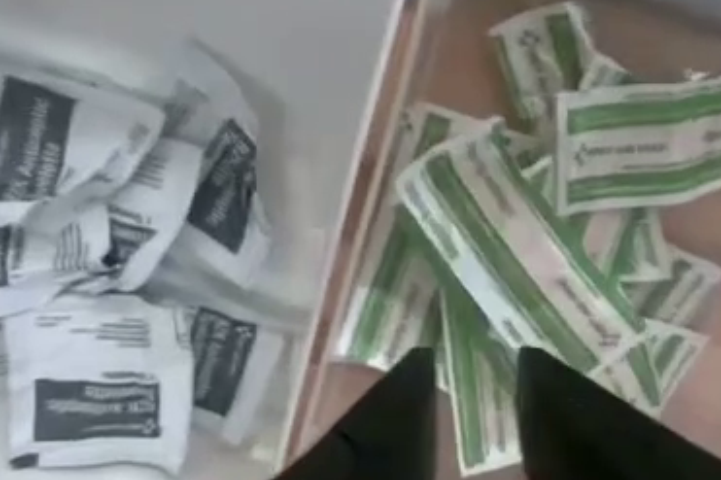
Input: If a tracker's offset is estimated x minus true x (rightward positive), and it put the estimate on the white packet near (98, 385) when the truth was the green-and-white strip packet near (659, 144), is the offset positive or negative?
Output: Negative.
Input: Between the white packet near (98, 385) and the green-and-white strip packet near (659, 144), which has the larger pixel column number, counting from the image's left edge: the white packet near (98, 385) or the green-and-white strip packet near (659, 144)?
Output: The green-and-white strip packet.
